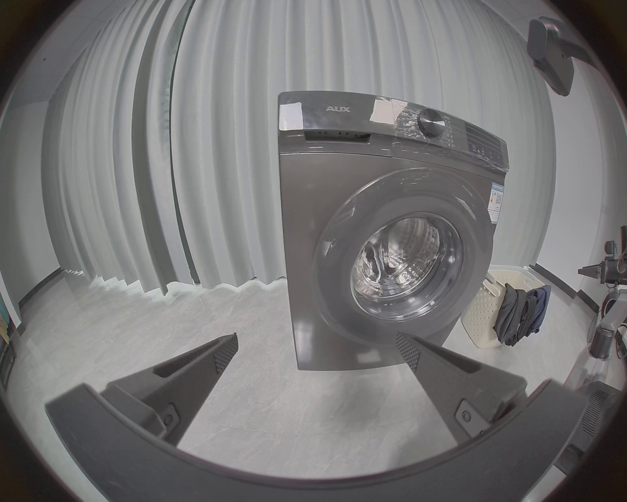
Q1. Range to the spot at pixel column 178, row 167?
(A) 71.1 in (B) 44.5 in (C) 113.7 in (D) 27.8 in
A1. D

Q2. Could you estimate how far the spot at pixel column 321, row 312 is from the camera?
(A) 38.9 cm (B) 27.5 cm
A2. A

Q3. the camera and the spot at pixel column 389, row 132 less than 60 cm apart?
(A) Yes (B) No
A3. A

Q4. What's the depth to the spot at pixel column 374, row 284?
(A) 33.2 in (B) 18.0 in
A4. B

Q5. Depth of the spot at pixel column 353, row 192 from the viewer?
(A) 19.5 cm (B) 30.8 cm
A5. B

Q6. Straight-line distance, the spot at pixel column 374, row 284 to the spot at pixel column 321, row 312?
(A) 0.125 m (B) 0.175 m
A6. B

